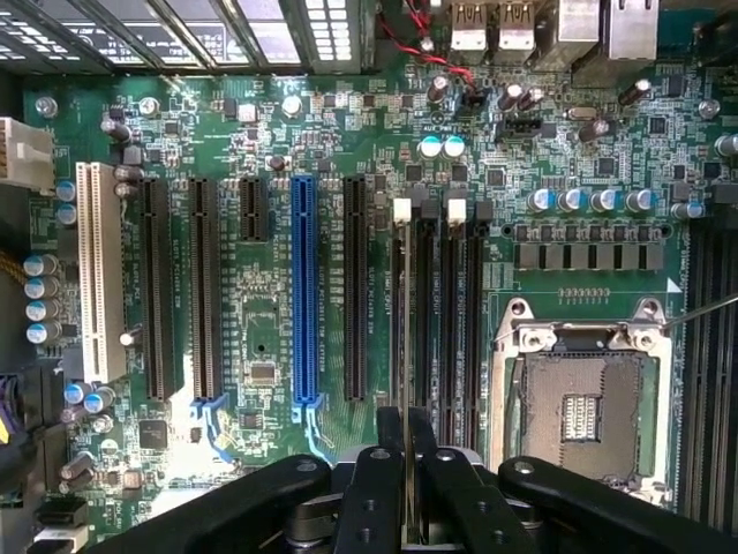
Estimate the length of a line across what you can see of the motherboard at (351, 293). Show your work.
Physical span ≈ 27.2 cm
Edge pixels: (27, 311), (687, 276)
Span in the image = √((687 − 27)² + (311 − 276)²) = 661 px
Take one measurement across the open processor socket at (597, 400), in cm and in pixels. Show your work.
Physical span ≈ 7.7 cm
Edge pixels: (491, 400), (669, 401)
Span in the image = √((669 − 491)² + (401 − 400)²) = 178 px
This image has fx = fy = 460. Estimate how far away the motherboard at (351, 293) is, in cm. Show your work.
Distance = focal length × physical span / span in the image = 460 × 27.2 / 661 = 18.9 cm
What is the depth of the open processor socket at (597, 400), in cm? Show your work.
Distance = focal length × physical span / span in the image = 460 × 7.7 / 178 = 19.9 cm
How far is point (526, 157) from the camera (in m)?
0.186
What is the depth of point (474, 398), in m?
0.190
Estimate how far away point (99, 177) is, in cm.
17.2
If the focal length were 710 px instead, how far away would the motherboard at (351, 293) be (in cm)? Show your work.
Distance = focal length × physical span / span in the image = 710 × 27.2 / 661 = 29.2 cm
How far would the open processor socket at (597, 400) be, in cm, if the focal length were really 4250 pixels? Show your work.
Distance = focal length × physical span / span in the image = 4250 × 7.7 / 178 = 183.8 cm
